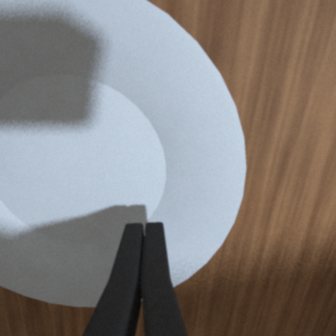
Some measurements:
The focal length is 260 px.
Query: How much greater is the camera distance to the spot at pixel (x=67, y=322) than to the spot at pixel (x=225, y=38), in centimeters?
Result: Around 6.8 centimetres
Query: Give me the depth of the plate at pixel (x=95, y=135). Report lengths in centimeters.
Result: Around 11.2 centimetres
Query: Which object lies further away from the lens, the spot at pixel (x=207, y=297) or the spot at pixel (x=80, y=111)?
Result: The spot at pixel (x=207, y=297)
Query: distance camera the spot at pixel (x=83, y=126)
Report lengths in centimeters.
Result: Around 11.0 centimetres
Query: Is the spot at pixel (x=218, y=306) farther from the camera than the spot at pixel (x=331, y=32), or is it the other way around?
Result: The spot at pixel (x=218, y=306)
Query: How far is it from the plate at pixel (x=95, y=135) over to the spot at pixel (x=331, y=32), in centimeters?
Result: Around 10.1 centimetres
